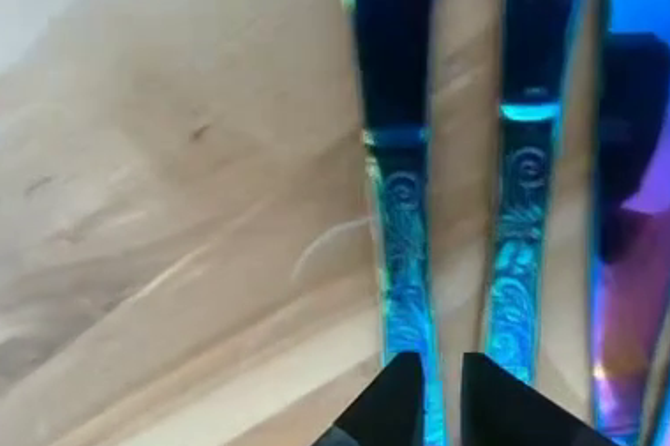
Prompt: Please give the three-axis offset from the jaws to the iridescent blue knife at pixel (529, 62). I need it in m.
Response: Right 0.014 meters / up 0.057 meters / forward 0.008 meters.

